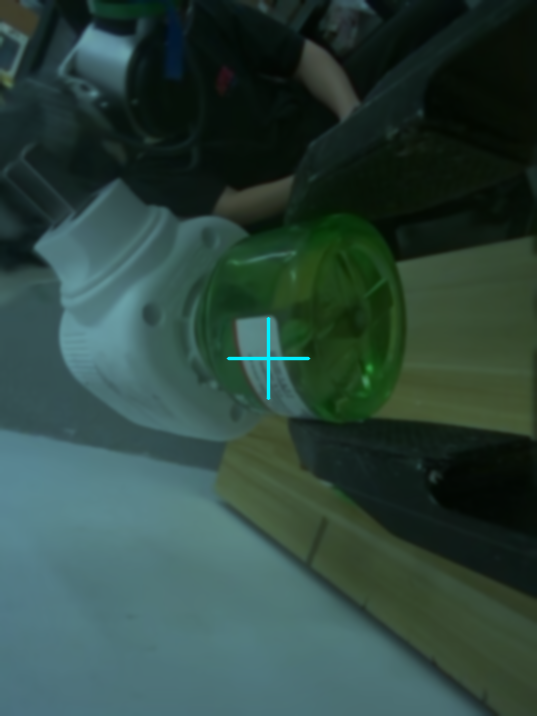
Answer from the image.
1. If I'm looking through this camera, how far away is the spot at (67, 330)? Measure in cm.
11.1
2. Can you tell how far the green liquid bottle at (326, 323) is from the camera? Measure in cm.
8.0
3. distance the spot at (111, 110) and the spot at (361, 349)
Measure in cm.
22.5
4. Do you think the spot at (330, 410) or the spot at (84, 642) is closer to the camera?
spot at (330, 410)
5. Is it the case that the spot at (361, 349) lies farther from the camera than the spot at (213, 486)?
no
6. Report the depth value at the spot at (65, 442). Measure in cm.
66.8
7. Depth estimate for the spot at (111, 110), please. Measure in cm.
23.8
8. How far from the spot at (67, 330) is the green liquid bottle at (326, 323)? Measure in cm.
6.8
